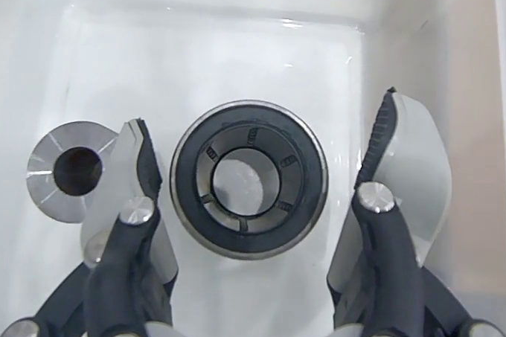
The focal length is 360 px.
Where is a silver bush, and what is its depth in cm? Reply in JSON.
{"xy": [70, 172], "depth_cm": 13.5}
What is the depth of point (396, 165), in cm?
9.6
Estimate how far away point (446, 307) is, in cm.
7.7
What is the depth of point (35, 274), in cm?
16.9
